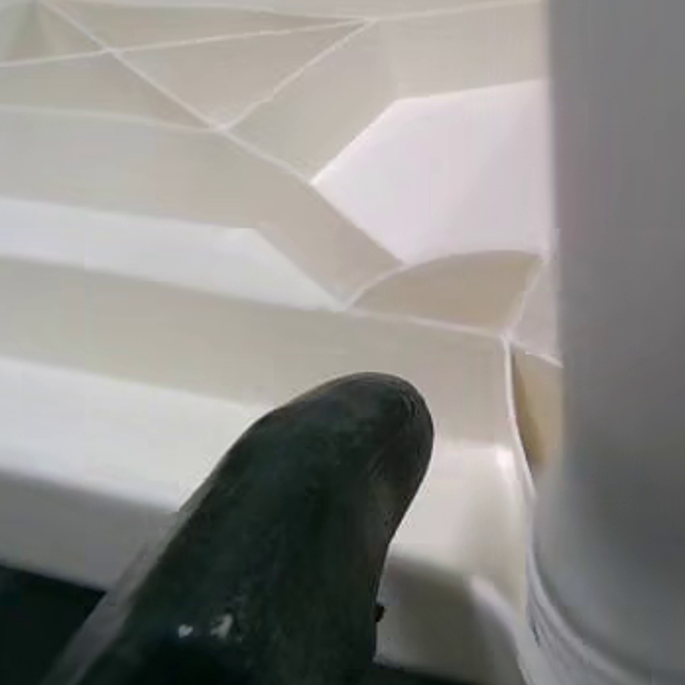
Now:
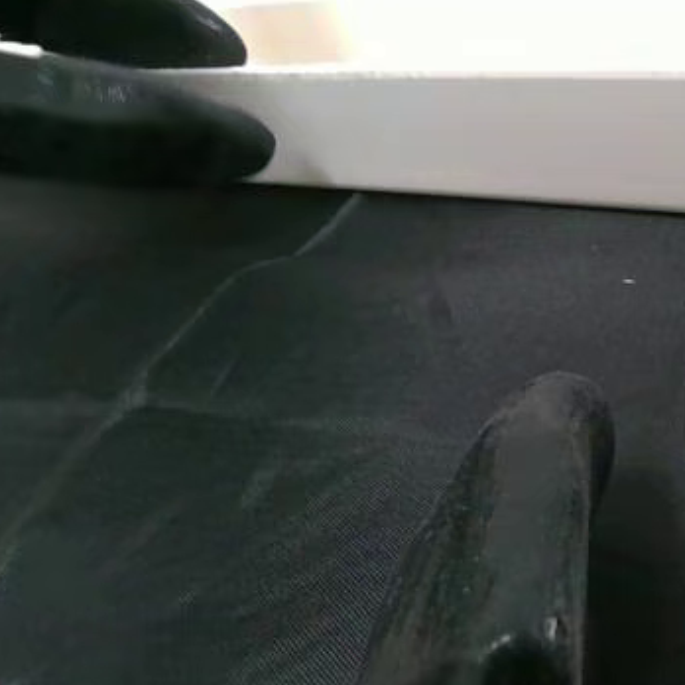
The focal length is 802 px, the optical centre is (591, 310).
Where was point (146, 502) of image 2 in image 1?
out of view
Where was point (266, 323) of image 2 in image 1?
out of view
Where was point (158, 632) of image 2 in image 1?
out of view
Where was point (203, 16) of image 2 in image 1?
out of view
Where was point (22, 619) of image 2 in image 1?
out of view
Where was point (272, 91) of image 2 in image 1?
out of view
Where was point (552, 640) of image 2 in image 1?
on the gripper
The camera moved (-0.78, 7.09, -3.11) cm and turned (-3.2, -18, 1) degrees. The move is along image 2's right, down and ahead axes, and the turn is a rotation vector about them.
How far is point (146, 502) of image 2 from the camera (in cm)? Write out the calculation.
In image 1: out of view, so can't triangulate
Depth ~ 13.1 cm
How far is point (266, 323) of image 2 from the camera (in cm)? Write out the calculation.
In image 1: out of view, so can't triangulate
Depth ~ 15.8 cm
